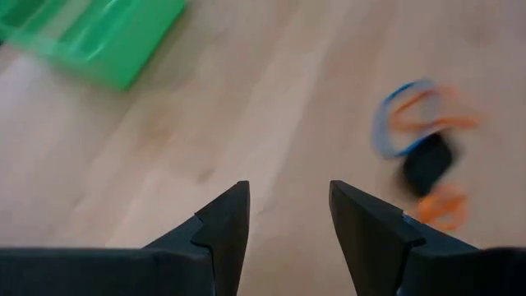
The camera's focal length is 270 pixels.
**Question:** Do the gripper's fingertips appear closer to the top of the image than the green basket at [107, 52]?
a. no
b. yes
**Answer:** a.

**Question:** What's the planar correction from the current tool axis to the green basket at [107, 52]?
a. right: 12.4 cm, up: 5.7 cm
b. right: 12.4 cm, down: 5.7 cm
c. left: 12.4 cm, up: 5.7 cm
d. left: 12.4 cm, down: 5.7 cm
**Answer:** c.

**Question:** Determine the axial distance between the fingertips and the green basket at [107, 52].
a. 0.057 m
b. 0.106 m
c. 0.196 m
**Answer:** b.

